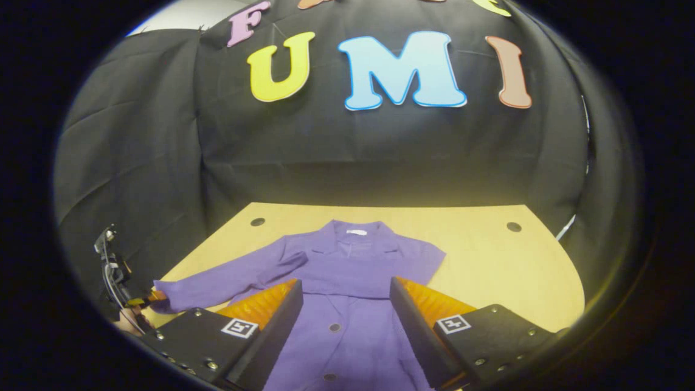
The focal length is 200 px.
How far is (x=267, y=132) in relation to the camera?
0.635m

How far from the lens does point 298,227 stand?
0.572 meters

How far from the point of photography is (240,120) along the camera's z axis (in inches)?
25.11

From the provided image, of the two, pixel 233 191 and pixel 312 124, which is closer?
pixel 312 124

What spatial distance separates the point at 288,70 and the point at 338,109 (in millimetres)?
266

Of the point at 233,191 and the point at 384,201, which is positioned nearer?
the point at 384,201

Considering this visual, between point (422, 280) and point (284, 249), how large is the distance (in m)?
0.341

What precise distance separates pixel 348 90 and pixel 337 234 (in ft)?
1.578

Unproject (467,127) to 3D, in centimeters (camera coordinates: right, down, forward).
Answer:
(34.6, -22.1, 45.1)

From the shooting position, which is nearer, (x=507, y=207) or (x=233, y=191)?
(x=507, y=207)

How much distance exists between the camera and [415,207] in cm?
60.6

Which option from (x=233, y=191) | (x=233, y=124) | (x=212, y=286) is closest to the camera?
(x=212, y=286)

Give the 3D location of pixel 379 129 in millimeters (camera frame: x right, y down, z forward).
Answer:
(95, -217, 532)

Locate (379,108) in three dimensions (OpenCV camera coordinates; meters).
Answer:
(0.092, -0.284, 0.504)

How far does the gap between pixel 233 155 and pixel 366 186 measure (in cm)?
58.2

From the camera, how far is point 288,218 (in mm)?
624

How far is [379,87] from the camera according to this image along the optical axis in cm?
47.7

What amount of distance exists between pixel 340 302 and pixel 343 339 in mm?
84

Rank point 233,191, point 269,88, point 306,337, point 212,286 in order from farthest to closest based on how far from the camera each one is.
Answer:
point 233,191
point 269,88
point 212,286
point 306,337

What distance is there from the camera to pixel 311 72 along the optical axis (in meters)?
0.510

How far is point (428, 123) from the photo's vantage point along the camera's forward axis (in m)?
0.480

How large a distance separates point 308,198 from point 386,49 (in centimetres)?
64.1

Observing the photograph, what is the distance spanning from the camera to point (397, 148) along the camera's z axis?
54.2cm
